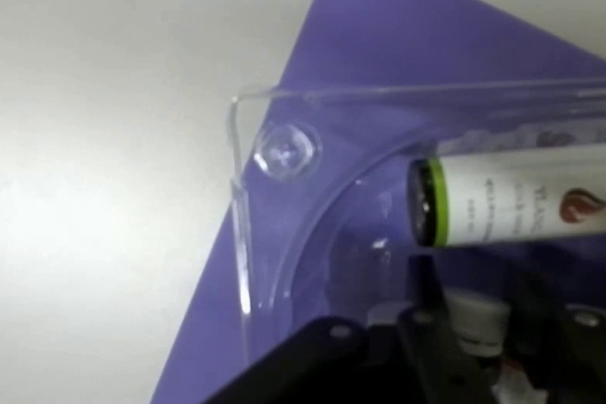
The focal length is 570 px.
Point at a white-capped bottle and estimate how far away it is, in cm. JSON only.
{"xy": [477, 324], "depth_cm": 14.7}
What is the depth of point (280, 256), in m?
0.184
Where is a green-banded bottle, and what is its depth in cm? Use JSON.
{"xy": [539, 196], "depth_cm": 14.6}
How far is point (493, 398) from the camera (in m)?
0.093
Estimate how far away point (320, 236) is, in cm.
18.3
